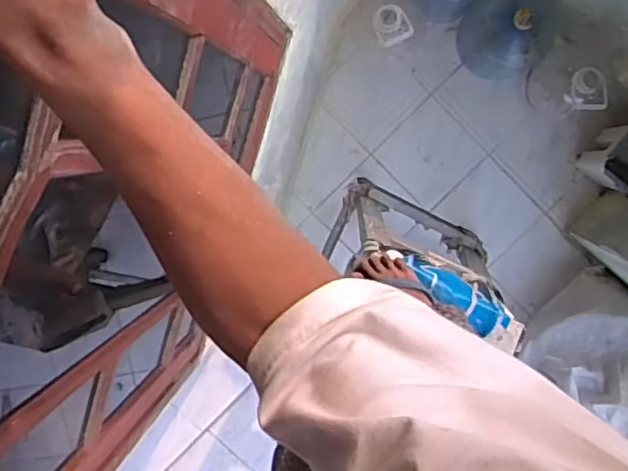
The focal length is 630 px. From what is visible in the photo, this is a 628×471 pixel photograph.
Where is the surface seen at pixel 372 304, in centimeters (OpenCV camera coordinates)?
(3.2, 3.8, 35.0)

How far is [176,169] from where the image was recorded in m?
0.318

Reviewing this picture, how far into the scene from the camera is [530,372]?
32.3 centimetres

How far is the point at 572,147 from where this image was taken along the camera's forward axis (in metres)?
1.927

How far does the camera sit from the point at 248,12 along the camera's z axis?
1003mm

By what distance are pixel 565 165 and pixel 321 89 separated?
0.813 metres

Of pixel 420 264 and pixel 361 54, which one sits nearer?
pixel 420 264

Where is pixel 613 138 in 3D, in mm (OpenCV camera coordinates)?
(839, -272, 1723)

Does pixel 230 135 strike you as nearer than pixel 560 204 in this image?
Yes

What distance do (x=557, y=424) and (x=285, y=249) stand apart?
6.42 inches

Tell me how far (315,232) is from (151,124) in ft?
6.537

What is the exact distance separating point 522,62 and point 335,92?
602 mm

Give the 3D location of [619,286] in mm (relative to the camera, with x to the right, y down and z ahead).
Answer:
(921, 154, 1852)

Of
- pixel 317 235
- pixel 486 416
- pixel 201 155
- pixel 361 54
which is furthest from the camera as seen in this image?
pixel 317 235

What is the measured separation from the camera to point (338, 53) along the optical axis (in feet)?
6.568

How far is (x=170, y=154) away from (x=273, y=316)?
10.3 cm

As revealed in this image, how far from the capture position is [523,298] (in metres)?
2.189

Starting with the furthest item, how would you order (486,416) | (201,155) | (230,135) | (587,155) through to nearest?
(587,155) > (230,135) > (201,155) > (486,416)

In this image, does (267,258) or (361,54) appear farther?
(361,54)

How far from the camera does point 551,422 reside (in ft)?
0.915

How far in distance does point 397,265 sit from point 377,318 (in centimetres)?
93.1

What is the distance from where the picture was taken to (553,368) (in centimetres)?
186.1

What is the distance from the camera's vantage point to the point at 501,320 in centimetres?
125.3
